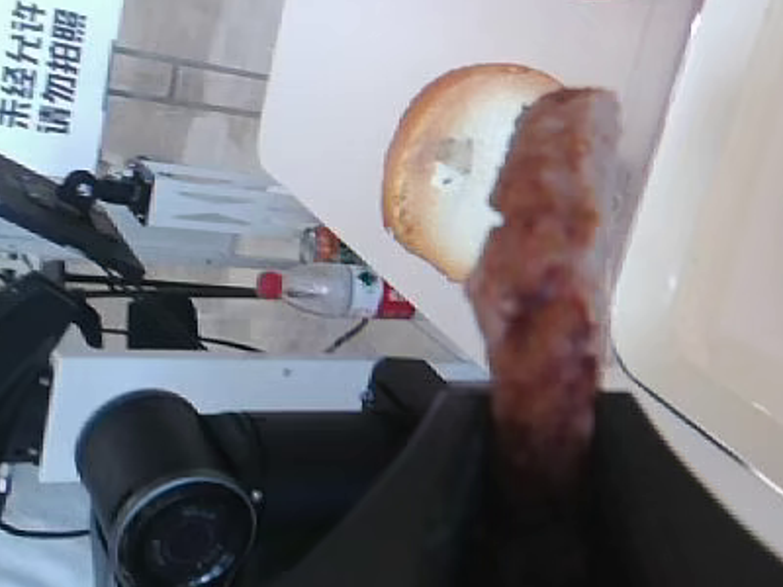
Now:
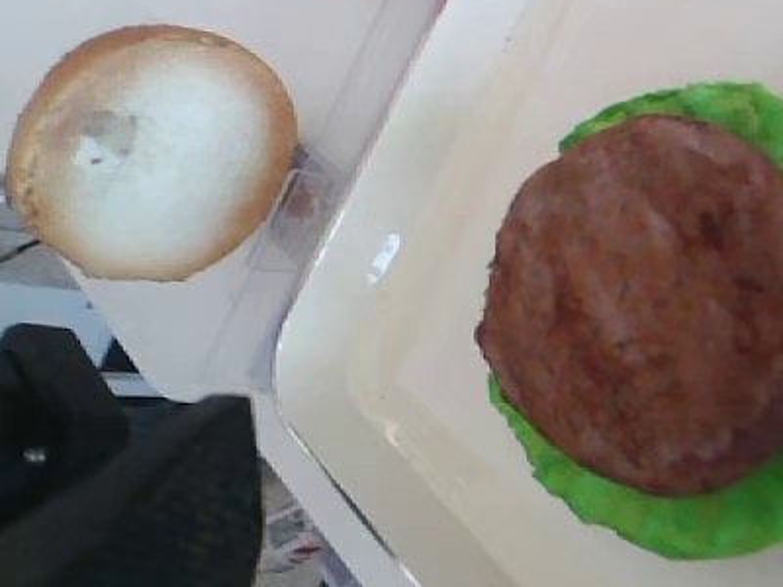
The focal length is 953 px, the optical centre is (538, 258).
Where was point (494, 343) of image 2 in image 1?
out of view
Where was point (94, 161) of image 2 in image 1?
[446, 181]
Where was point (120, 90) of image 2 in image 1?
[458, 120]
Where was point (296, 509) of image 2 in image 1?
hidden
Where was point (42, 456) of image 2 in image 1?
hidden
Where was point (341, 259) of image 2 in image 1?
[651, 233]
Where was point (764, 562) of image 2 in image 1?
out of view
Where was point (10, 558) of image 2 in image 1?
on the gripper
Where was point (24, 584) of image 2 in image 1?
on the gripper
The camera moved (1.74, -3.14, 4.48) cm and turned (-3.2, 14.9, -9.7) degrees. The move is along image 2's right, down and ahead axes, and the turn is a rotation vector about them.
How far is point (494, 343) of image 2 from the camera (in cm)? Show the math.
Same point in image 1: out of view, so can't triangulate
Depth ≈ 24.3 cm
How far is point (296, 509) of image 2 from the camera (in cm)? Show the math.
Same point in image 1: hidden, so can't triangulate
Depth ≈ 36.4 cm
